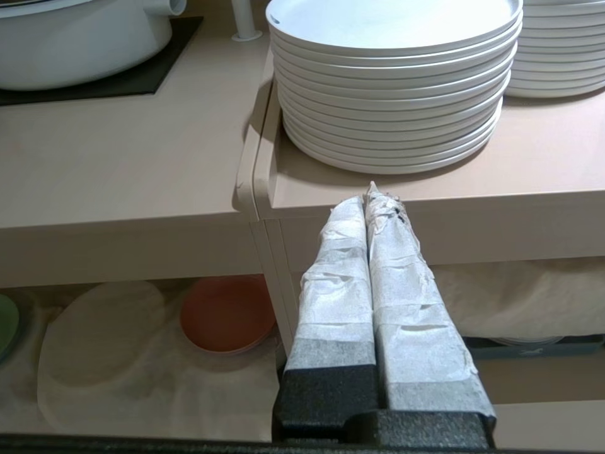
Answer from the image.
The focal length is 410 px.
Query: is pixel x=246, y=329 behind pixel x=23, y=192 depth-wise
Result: yes
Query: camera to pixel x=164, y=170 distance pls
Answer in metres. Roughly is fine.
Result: 0.44 metres
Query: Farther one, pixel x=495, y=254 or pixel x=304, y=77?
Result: pixel x=495, y=254
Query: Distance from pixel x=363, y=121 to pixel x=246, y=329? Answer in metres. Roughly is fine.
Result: 0.52 metres
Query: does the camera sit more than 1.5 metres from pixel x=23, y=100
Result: no
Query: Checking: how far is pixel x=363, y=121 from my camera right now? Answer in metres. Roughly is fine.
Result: 0.34 metres
